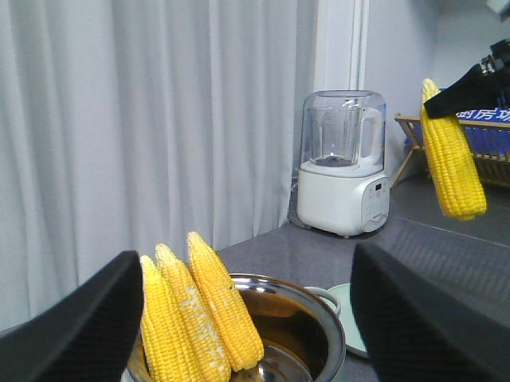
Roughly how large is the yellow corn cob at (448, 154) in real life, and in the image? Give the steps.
Real size ≈ 13.4 cm
Edge pixels: (437, 119), (468, 218)
Size in the image = √((468 - 437)² + (218 - 119)²) = 104 px
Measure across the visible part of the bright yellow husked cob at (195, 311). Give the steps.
Real size ≈ 3.0 cm
Edge pixels: (184, 316), (206, 307)
Size in the image = √((206 - 184)² + (316 - 307)²) = 24 px
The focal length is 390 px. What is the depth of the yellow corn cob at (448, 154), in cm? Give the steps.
Depth = focal length × real size / size in the image = 390 × 13.4 / 104 = 50.2 cm
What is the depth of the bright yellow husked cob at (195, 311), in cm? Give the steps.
Depth = focal length × real size / size in the image = 390 × 3.0 / 24 = 48.8 cm
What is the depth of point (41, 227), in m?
0.658
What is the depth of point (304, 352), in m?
0.489
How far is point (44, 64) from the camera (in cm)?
64.3
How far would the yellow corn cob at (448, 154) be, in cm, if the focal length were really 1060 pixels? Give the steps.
Depth = focal length × real size / size in the image = 1060 × 13.4 / 104 = 136.6 cm
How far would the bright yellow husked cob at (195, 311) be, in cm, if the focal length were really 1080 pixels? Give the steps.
Depth = focal length × real size / size in the image = 1080 × 3.0 / 24 = 135.0 cm
